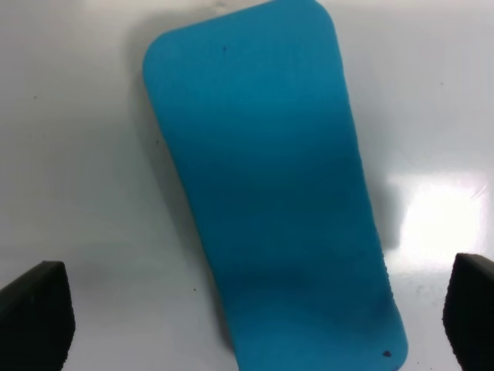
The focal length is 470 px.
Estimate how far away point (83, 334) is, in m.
0.160
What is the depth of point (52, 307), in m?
0.108
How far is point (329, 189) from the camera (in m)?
0.144
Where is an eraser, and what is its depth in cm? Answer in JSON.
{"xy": [270, 194], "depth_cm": 14.3}
